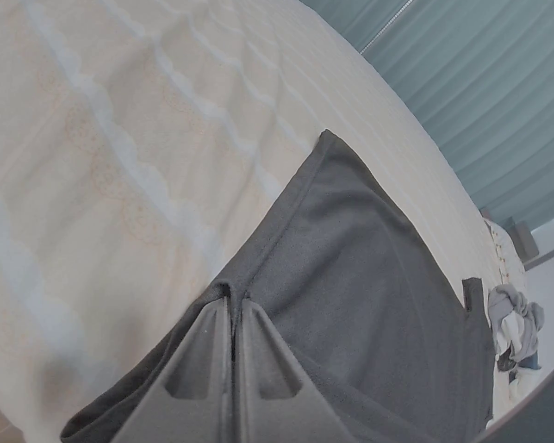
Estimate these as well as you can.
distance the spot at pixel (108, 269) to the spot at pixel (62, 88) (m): 0.113
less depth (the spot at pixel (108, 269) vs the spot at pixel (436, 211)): spot at pixel (108, 269)
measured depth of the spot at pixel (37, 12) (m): 0.085
